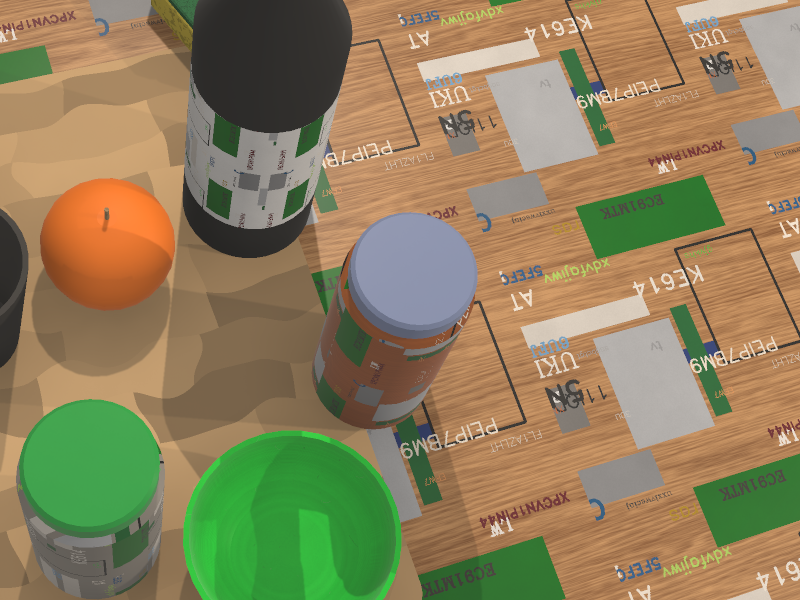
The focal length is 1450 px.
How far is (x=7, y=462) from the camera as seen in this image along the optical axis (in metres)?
0.78

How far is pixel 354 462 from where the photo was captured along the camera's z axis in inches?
30.44

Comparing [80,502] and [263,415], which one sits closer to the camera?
[80,502]

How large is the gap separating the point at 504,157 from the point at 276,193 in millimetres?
187

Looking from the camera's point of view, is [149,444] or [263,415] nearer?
[149,444]

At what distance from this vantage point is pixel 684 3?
3.200 feet

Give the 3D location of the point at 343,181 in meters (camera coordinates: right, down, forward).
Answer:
(-0.034, -0.072, 0.881)

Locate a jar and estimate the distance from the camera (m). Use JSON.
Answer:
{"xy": [393, 319], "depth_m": 0.682}

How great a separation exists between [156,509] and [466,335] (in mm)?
255

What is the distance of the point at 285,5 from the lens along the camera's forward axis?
647 mm

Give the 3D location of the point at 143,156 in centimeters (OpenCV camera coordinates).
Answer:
(-15.2, -8.5, 86.4)

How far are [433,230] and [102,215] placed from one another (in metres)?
0.19

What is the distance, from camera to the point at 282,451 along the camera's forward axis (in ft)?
2.56

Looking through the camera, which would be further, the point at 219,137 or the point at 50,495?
the point at 219,137

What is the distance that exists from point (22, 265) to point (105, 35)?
224 millimetres

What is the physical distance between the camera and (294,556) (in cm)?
78.3

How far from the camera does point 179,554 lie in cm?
77.7

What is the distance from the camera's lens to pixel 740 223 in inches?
36.06
